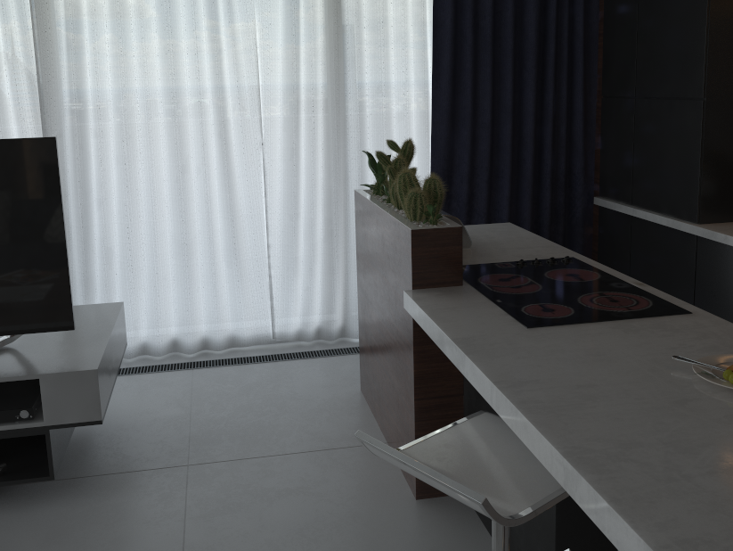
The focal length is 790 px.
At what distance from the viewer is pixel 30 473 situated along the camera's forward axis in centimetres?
279

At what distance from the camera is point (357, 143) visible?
4241 millimetres

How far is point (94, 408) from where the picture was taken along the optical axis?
9.01 ft

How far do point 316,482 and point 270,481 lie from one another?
17 cm

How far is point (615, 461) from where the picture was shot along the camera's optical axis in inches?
57.1

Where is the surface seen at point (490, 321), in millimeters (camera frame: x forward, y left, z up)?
(2274, -354, -130)

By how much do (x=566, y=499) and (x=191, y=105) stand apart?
2865mm

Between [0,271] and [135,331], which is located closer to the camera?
[0,271]

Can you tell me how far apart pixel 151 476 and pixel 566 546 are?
1.63 meters

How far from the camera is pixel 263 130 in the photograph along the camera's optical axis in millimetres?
4131

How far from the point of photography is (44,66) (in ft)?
12.6

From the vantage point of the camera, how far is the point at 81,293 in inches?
162

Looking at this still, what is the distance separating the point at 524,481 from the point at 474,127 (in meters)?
2.95

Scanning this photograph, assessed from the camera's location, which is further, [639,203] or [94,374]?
[639,203]

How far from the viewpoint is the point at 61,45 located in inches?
153

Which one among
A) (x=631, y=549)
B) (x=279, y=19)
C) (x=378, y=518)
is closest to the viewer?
(x=631, y=549)

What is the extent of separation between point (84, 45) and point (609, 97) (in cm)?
279

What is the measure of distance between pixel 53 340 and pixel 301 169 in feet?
5.57

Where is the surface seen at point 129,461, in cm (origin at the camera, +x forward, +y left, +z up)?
(315, 94, -73)

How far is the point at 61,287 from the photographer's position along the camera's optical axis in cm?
283

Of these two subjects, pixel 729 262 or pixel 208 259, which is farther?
pixel 208 259

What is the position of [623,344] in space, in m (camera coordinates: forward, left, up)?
(2.05, -0.66, -0.18)

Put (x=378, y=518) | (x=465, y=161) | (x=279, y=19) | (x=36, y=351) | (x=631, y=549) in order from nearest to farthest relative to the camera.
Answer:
(x=631, y=549)
(x=378, y=518)
(x=36, y=351)
(x=279, y=19)
(x=465, y=161)
